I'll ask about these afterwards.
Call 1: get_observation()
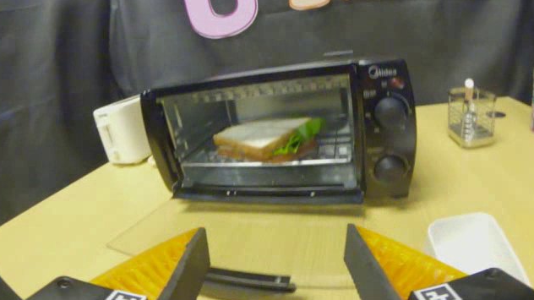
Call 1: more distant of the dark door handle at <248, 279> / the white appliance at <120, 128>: the white appliance
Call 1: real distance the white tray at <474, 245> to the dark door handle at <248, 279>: 21.5 cm
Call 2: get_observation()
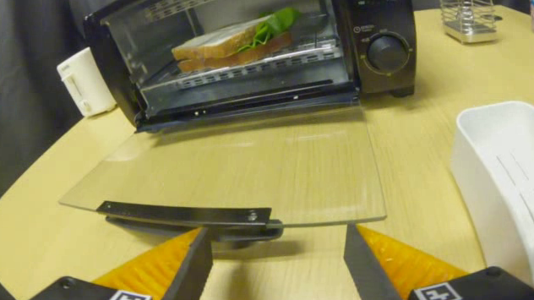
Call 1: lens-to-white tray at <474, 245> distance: 19.9 cm
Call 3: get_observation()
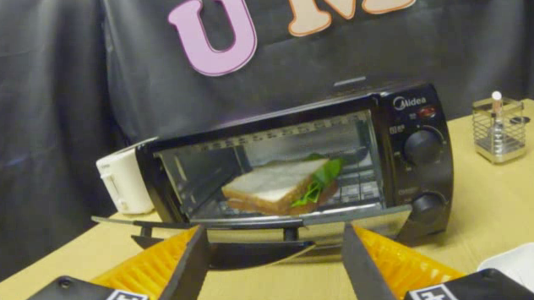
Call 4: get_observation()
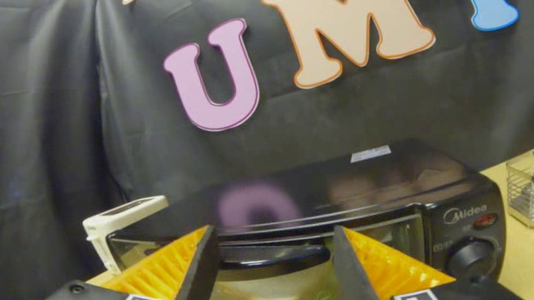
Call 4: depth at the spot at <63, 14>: 72.8 cm
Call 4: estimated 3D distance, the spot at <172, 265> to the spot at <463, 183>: 17.1 cm
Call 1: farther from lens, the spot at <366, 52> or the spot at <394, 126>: the spot at <366, 52>
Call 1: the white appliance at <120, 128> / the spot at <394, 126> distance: 58.5 cm
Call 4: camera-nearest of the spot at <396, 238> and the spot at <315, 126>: the spot at <396, 238>
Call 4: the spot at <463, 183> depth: 14.1 cm
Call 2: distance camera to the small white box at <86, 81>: 49.6 cm
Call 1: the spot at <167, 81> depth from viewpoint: 93.0 cm
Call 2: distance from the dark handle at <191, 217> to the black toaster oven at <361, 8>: 21.4 cm
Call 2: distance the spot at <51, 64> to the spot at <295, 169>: 92.8 cm
